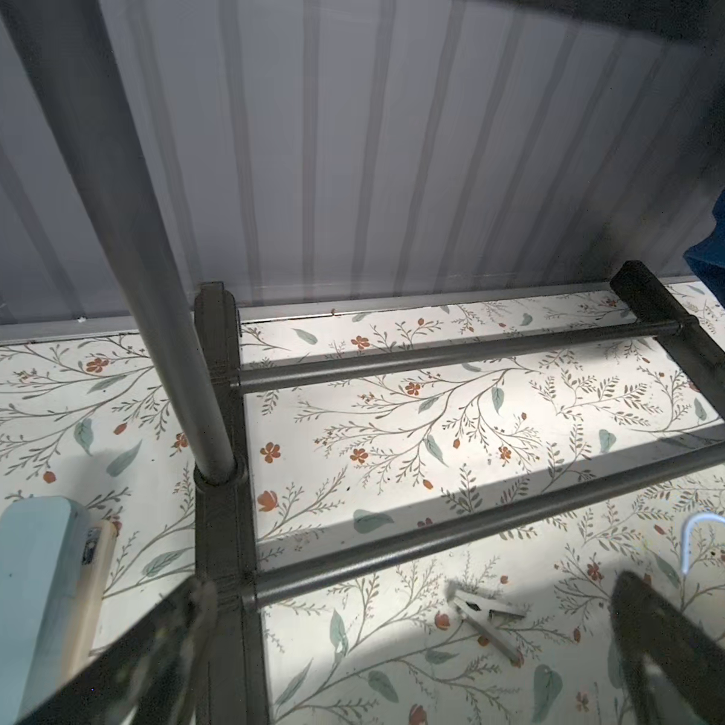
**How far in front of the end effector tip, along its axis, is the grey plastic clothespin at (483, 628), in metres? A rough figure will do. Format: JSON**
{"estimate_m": 0.12}

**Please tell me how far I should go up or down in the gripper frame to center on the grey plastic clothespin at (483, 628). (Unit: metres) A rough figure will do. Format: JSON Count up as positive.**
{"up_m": -0.21}

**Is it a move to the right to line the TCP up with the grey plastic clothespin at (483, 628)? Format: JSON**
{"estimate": true}

